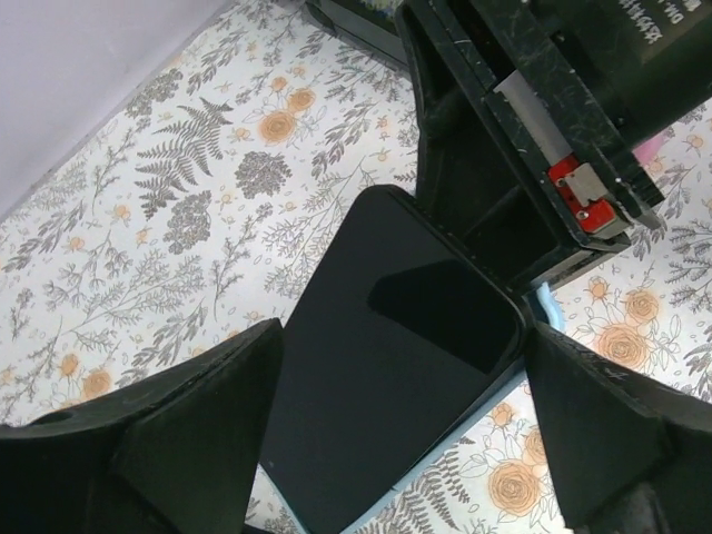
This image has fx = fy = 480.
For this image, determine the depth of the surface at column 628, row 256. 405 mm
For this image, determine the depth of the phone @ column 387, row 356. 156 mm
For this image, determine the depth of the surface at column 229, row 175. 528 mm
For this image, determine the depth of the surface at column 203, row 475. 95 mm
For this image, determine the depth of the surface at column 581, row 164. 111 mm
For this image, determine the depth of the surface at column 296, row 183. 505 mm
